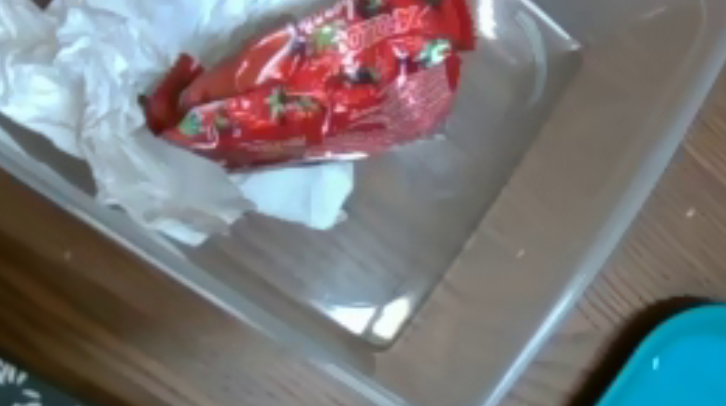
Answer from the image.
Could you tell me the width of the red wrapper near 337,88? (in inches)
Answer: The red wrapper near 337,88: about 1.9 in.
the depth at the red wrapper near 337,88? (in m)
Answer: 0.307 m, roughly.
